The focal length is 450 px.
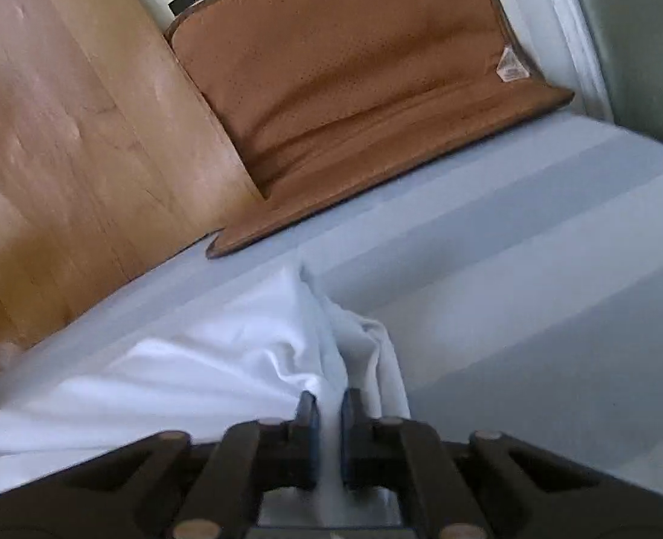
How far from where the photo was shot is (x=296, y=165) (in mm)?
447

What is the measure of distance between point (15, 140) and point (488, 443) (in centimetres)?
51.3

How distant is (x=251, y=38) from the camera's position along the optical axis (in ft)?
1.272

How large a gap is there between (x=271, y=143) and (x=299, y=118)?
3.7 cm

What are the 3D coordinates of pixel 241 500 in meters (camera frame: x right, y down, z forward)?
(-0.014, 0.036, 0.063)

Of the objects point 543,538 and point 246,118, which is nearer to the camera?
point 543,538

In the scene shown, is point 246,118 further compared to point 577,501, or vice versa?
point 246,118

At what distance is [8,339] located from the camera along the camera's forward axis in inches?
20.34

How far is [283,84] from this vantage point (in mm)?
412

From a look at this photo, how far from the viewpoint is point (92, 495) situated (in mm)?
58

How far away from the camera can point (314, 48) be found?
1.315 ft

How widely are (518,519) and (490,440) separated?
2.7cm

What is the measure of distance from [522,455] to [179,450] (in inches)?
2.64

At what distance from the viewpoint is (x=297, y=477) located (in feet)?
0.292

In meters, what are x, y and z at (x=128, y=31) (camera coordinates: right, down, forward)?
(-0.193, -0.232, 0.358)

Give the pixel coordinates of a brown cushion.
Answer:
(370, 59)

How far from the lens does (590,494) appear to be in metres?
0.058

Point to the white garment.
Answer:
(219, 374)
